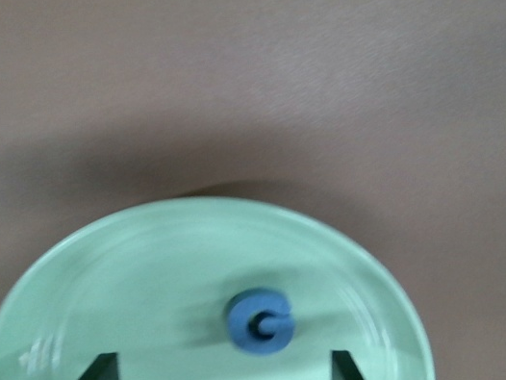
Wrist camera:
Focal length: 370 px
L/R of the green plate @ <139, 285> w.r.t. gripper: left
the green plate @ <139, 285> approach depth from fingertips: 0.01 m
